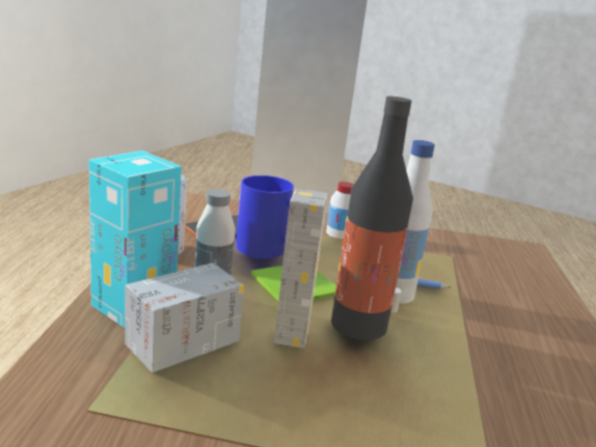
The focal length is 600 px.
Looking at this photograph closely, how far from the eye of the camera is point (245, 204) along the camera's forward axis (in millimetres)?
924

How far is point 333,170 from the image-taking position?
219.2 cm

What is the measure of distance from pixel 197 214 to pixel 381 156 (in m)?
0.49

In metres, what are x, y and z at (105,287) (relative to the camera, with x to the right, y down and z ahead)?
(-0.235, 0.079, 0.729)

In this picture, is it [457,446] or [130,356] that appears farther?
[130,356]

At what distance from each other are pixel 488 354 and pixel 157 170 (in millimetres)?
473

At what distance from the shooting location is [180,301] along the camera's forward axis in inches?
25.37

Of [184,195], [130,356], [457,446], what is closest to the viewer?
[457,446]

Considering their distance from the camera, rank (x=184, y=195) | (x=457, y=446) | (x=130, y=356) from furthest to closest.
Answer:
(x=184, y=195)
(x=130, y=356)
(x=457, y=446)

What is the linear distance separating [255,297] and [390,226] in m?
0.23

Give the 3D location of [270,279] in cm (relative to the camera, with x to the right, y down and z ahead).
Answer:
(-4.0, 8.2, 87.0)

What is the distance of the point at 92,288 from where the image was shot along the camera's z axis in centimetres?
74.9

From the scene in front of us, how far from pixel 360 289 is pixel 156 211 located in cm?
26.4

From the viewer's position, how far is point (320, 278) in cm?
89.1

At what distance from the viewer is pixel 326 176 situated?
220.4cm

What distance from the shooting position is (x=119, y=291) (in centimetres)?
71.1

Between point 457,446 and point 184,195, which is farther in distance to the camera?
point 184,195

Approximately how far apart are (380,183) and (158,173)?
0.837 ft

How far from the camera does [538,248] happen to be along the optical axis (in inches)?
44.31

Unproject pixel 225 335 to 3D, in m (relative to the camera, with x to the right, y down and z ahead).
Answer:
(-0.085, 0.133, 0.706)

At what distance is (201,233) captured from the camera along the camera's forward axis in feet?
2.46

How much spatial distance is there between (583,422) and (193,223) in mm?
651
